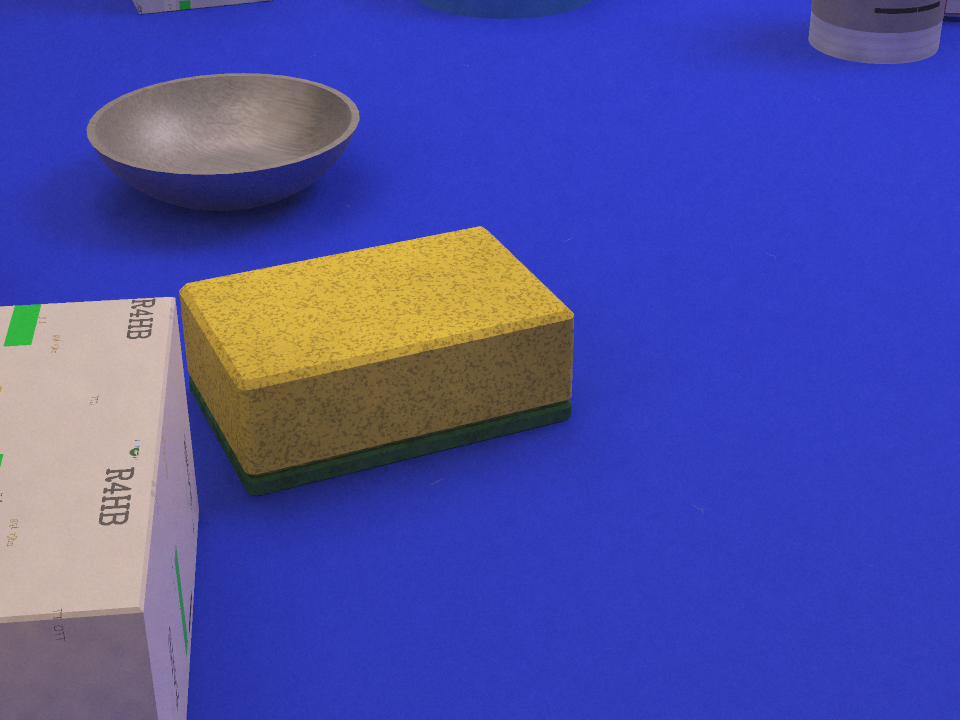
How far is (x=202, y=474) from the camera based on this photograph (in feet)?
1.504

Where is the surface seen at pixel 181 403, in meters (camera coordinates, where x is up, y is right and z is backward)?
(-0.011, -0.076, -0.408)

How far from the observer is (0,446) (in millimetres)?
348

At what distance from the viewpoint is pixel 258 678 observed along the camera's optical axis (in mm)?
384

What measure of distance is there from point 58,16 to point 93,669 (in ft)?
1.895

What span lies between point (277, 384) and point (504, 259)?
94 mm

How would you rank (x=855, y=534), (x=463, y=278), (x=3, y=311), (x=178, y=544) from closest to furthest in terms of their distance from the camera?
(x=178, y=544) → (x=3, y=311) → (x=855, y=534) → (x=463, y=278)

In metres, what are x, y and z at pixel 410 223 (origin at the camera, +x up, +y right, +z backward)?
(0.051, -0.026, -0.602)

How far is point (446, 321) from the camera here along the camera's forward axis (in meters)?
0.459

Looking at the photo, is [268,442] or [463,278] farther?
[463,278]

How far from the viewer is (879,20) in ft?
2.429

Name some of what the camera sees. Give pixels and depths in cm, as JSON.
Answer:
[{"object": "sponge", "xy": [375, 357], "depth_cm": 44.3}]

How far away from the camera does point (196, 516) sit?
1.420ft

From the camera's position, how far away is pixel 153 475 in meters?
0.339

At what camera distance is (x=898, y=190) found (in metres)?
0.627

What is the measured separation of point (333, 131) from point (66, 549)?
0.347 m

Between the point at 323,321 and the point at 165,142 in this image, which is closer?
the point at 323,321

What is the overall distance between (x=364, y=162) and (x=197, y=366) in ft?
0.647
